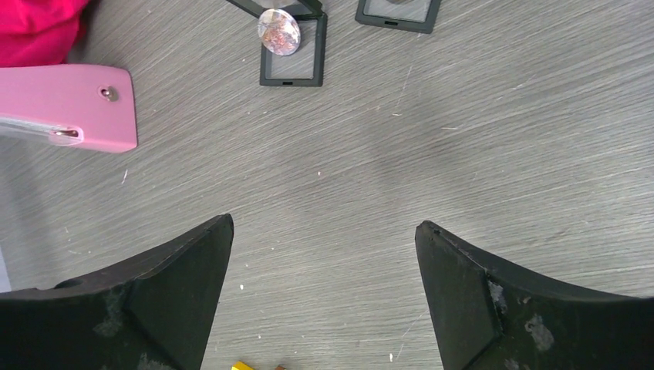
Operator: Looking at this photo, what's the depth of the tabletop seen at (463, 139)?
A. 10.3 centimetres
B. 17.0 centimetres
C. 28.0 centimetres
Robot: C
Operator: Which is further off, the surface at (412, 250) or the surface at (146, 263)?
A. the surface at (412, 250)
B. the surface at (146, 263)
Robot: A
Operator: So how far is the tabletop seen at (463, 139) from the surface at (30, 237)?
A. 74.4 centimetres
B. 125.2 centimetres
C. 44.2 centimetres
Robot: A
Operator: Which has the lower depth value, the surface at (116, 42) or the surface at (25, 183)?
A. the surface at (25, 183)
B. the surface at (116, 42)
Robot: B
